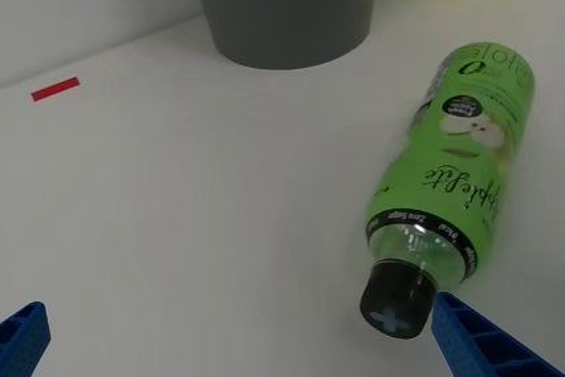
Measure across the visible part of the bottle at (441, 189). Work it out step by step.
True size ~ 5.7 cm
Endpoints: (386, 174), (500, 206)
Size in the image = sqrt((500 - 386)**2 + (206 - 174)**2) = 118 px
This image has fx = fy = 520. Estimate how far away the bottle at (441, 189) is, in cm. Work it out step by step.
Distance = focal length * true size / size in the image = 520 * 5.7 / 118 = 25.1 cm
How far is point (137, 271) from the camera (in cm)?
31.8
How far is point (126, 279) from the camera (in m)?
0.315
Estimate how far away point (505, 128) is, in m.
0.288
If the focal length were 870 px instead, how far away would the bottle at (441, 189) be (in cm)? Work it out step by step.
Distance = focal length * true size / size in the image = 870 * 5.7 / 118 = 42.0 cm
